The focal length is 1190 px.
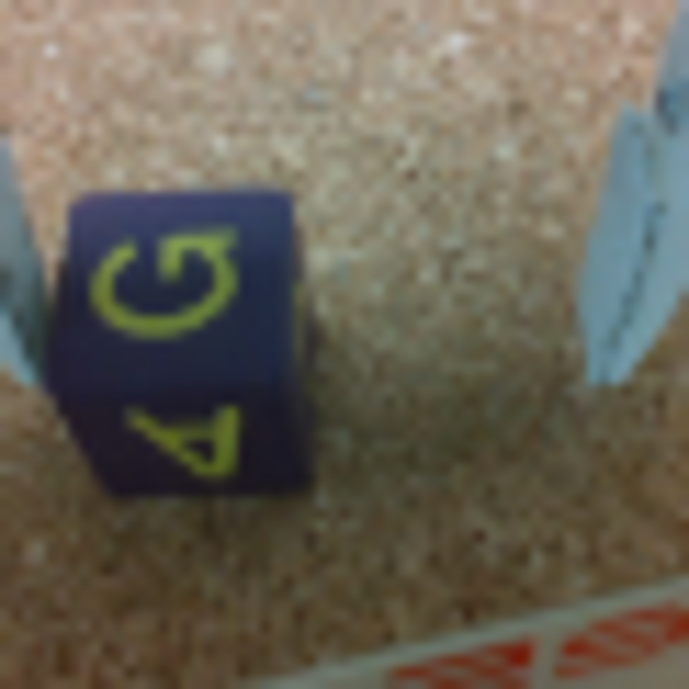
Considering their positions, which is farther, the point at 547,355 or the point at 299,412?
the point at 547,355

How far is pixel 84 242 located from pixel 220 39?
8.8 cm

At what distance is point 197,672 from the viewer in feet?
0.58

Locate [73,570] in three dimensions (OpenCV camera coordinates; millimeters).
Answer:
(-42, 35, 187)

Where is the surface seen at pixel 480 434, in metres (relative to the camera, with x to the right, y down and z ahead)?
(0.022, 0.015, 0.192)

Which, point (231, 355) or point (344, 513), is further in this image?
point (344, 513)

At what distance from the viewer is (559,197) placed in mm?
216

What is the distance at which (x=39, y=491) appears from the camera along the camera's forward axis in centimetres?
19.4

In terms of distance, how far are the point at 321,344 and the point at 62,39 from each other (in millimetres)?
98

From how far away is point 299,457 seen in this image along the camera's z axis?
0.18 meters

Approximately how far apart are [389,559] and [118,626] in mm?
42

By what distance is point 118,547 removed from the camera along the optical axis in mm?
188

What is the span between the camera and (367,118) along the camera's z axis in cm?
23.2

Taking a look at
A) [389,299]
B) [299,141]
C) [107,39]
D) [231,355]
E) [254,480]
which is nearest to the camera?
[231,355]

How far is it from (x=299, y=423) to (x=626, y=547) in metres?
0.05

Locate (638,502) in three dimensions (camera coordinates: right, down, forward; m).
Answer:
(0.045, 0.024, 0.183)

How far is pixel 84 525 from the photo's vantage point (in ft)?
0.62

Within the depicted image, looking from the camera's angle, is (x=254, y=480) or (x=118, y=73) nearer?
(x=254, y=480)

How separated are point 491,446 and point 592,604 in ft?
0.10

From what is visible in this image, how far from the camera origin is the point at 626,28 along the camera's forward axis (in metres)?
0.24

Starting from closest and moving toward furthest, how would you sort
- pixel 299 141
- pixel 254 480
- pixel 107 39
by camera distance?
1. pixel 254 480
2. pixel 299 141
3. pixel 107 39

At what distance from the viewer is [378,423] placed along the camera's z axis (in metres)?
0.20

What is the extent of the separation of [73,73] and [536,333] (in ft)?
0.37
